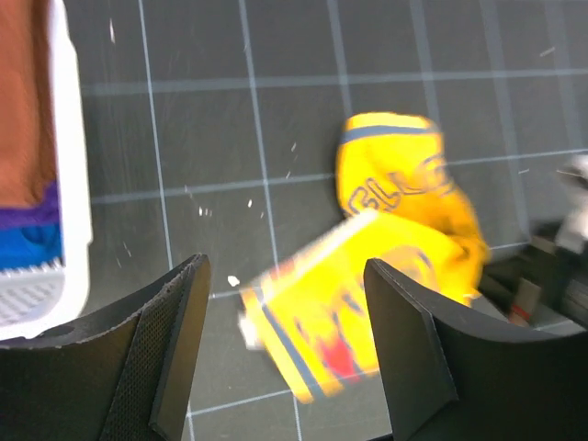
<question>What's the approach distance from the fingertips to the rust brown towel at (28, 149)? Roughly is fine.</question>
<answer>Roughly 108 millimetres.</answer>
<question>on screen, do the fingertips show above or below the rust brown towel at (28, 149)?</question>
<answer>In the photo, the fingertips are below the rust brown towel at (28, 149).</answer>
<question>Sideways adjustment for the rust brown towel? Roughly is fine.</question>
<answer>173 millimetres to the left to line up with the rust brown towel.</answer>
